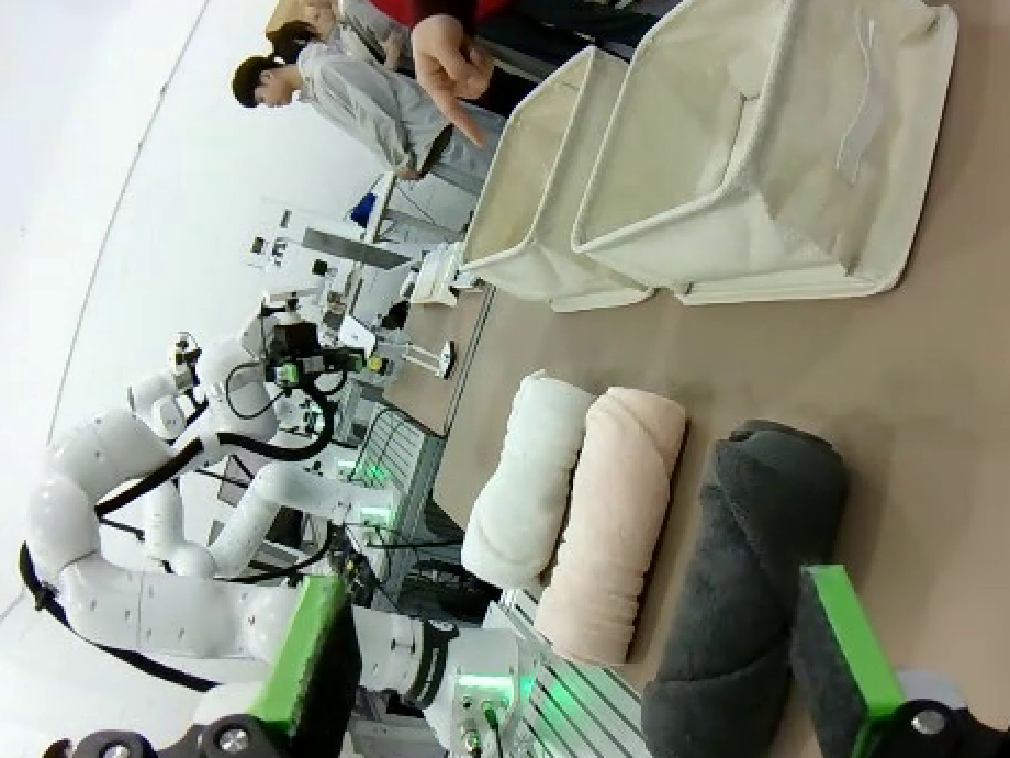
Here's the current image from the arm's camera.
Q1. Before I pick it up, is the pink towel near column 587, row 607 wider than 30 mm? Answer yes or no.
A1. Yes

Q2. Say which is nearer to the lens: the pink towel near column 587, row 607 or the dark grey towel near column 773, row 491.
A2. dark grey towel

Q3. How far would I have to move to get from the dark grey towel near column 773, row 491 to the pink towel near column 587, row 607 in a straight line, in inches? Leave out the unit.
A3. 8.9

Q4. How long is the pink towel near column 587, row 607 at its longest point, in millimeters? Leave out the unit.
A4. 213

